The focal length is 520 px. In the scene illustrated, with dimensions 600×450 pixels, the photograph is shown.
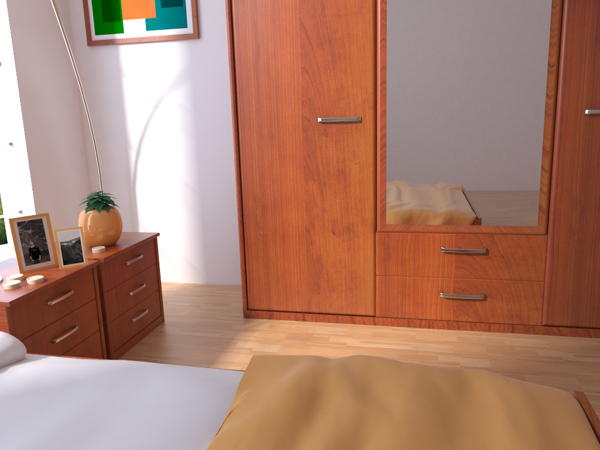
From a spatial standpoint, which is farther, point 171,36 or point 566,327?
point 171,36

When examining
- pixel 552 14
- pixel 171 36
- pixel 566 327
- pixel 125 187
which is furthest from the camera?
pixel 125 187

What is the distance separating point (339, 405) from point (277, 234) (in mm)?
1318

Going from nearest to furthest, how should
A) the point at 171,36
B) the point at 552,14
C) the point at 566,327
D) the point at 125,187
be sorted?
the point at 552,14 < the point at 566,327 < the point at 171,36 < the point at 125,187

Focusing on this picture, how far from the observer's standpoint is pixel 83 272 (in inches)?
72.7

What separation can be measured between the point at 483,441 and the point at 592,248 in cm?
139

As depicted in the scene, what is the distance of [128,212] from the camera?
299cm

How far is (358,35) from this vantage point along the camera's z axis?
208 centimetres

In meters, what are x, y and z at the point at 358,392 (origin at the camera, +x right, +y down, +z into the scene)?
(0.13, 0.36, 1.11)

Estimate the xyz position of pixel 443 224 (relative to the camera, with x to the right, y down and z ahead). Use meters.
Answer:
(0.59, 0.00, 2.15)

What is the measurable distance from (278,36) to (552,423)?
5.66 feet

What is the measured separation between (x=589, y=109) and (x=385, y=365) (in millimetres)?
1364

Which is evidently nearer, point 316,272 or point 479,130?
point 479,130

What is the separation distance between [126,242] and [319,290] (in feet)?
2.83

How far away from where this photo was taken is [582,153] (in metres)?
1.99

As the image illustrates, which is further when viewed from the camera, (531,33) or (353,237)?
(353,237)

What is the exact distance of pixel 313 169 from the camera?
2.23 m

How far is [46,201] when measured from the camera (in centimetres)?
266

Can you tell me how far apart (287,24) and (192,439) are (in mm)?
1674

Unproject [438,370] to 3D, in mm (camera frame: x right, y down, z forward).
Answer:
(320, 336, 1199)

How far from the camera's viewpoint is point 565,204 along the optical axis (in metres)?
2.04

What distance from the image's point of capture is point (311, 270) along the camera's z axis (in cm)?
233

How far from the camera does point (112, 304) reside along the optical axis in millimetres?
2028
